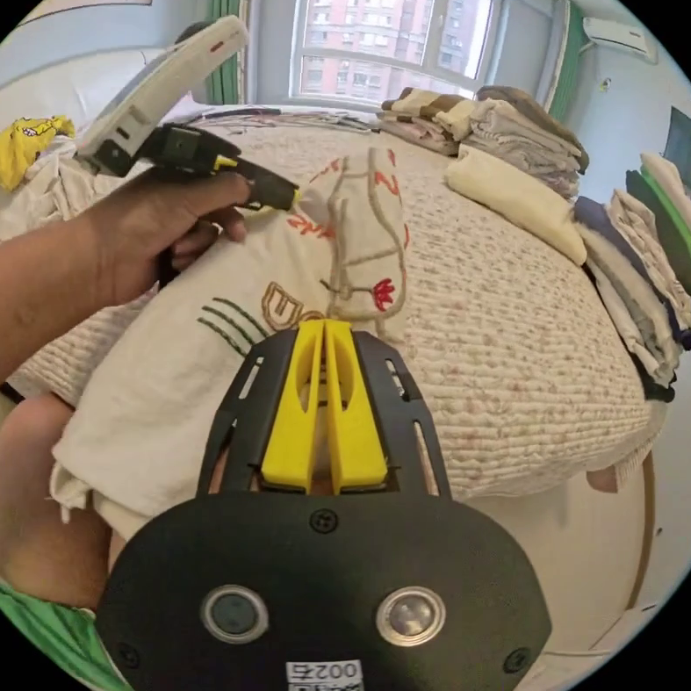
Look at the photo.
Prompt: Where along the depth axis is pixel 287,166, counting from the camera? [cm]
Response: 42.7 cm, roughly.

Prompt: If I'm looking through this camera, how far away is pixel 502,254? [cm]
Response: Roughly 33.2 cm from the viewpoint.

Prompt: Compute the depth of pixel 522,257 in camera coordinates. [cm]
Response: Estimated at 34.0 cm.

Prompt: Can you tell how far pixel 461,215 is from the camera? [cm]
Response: Approximately 38.4 cm.

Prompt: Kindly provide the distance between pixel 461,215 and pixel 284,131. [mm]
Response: I'd say 765 mm.

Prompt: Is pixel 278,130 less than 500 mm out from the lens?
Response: No

